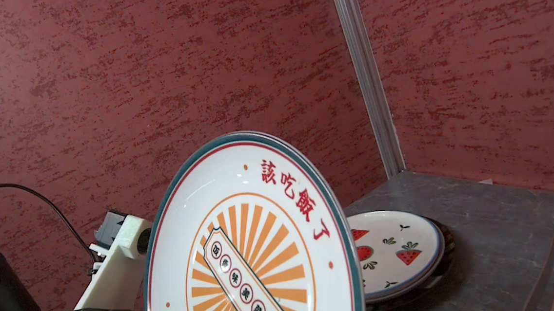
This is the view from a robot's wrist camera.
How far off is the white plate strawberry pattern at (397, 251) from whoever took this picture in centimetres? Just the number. 47.9
